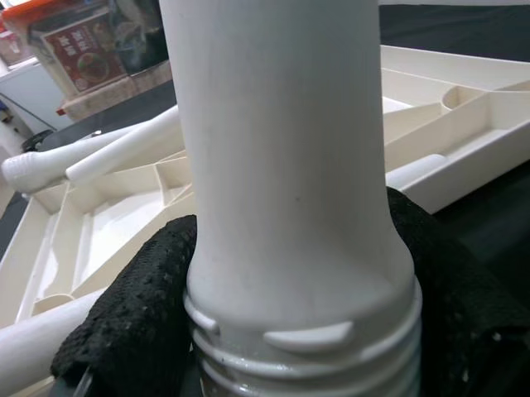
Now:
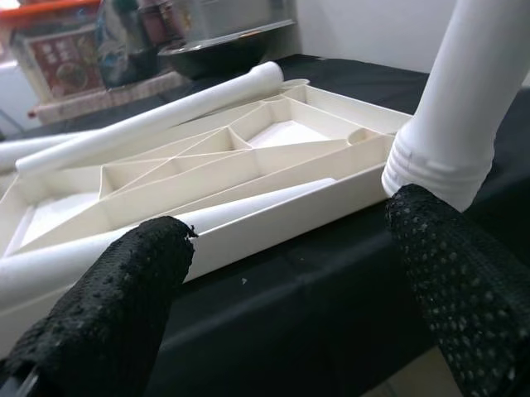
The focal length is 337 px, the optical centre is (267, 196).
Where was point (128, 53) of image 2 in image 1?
[145, 33]
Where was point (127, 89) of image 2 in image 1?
[149, 72]
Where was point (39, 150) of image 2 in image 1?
[86, 154]
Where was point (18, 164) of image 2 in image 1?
[69, 172]
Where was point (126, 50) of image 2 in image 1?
[142, 29]
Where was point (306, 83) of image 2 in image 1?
hidden
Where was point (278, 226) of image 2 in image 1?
hidden
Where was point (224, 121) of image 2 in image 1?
hidden
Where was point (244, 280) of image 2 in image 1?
hidden
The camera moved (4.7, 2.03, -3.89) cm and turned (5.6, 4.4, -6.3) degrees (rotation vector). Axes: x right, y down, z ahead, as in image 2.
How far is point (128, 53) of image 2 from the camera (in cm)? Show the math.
In image 1: (145, 33)
Lens distortion: small
Corrected for the turn = (145, 33) rotated by (-5.6, -4.4, 6.3) degrees = (138, 55)
Parallax in x = 138 - 128 = 10 px
Pixels from centre = 138 - 267 = -129 px
Depth = (focal length · move right - pixels from centre · move ahead) / parallax = (337 · 4.7 - (-129) · (-3.89)) / 10 = (1583.9 - 501.81) / 10 = 1082.09 / 10 = 108.2 cm
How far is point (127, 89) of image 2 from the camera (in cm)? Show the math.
In image 1: (149, 72)
Lens distortion: small
Corrected for the turn = (149, 72) rotated by (-5.6, -4.4, 6.3) degrees = (136, 92)
Parallax in x = 136 - 127 = 9 px, too small to triangulate
Estimated depth ≈ 108.2 cm
